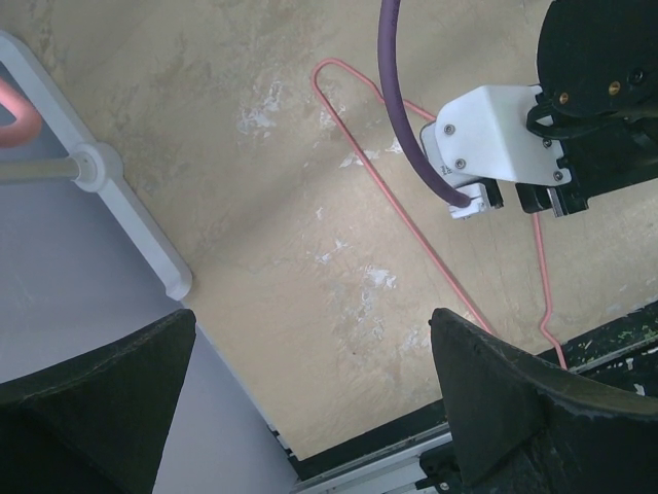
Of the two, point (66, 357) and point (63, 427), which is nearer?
point (63, 427)

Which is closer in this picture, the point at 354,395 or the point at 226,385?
the point at 354,395

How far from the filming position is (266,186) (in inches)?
17.06

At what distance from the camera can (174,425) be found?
44.8 cm

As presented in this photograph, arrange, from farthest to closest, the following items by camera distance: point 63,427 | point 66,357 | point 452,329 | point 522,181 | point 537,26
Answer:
point 66,357
point 537,26
point 522,181
point 452,329
point 63,427

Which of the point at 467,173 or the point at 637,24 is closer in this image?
the point at 637,24

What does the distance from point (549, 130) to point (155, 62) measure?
16.11 inches

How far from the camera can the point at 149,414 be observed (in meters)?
0.110

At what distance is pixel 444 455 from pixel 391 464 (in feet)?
0.232

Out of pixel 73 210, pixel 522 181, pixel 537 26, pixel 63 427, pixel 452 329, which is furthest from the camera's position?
pixel 73 210

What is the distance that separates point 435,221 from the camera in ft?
1.283

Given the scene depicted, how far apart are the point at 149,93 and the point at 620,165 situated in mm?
452

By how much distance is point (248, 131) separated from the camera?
16.72 inches

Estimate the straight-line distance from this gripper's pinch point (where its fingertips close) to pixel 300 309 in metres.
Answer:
0.314

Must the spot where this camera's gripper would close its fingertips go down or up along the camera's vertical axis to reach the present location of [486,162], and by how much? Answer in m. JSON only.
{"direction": "up", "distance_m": 0.072}

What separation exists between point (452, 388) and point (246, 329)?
1.295ft

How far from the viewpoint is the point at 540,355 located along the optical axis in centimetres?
39.2

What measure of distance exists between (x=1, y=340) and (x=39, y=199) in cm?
17.8

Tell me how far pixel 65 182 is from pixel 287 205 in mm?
302

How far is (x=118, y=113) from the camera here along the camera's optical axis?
0.466 metres

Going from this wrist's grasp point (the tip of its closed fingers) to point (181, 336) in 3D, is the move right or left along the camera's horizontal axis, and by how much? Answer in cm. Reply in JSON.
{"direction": "left", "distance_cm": 4.3}

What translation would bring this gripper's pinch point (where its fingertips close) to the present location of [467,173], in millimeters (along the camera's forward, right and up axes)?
(72, 82, 67)

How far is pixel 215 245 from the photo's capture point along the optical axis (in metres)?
0.470

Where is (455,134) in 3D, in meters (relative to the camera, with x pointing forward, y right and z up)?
(0.219, 0.067, 0.064)

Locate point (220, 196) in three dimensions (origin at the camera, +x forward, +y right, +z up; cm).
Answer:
(45.3, -12.9, 6.2)

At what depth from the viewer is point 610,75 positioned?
0.437 ft

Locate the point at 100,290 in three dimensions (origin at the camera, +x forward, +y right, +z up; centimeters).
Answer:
(46.8, -27.6, -4.7)
